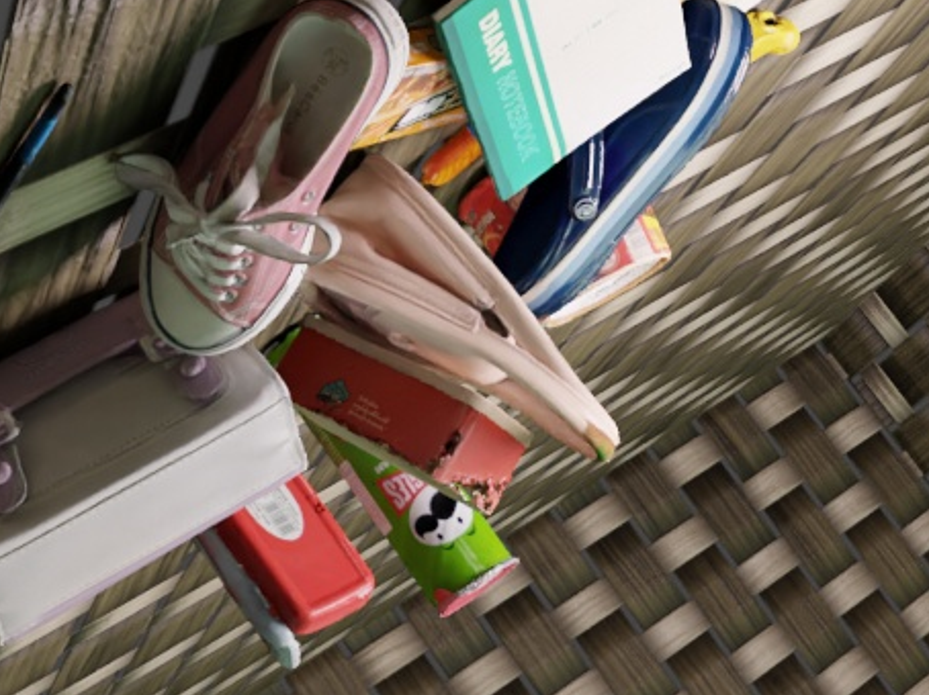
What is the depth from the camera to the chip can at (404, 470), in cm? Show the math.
Edge pixels: (311, 314), (493, 584)
Physical span across the line of sight ≈ 24.0 cm
Span in pixels = √((493 - 311)² + (584 - 314)²) = 326 px
Focal length ≈ 1880 px
Depth = focal length · physical span / span in pixels = 1880 · 24.0 / 326 = 138.4 cm
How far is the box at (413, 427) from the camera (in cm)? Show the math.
Edge pixels: (272, 347), (513, 475)
Physical span across the line of sight ≈ 18.0 cm
Span in pixels = √((513 - 272)² + (475 - 347)²) = 273 px
Depth = focal length · physical span / span in pixels = 1880 · 18.0 / 273 = 124.0 cm
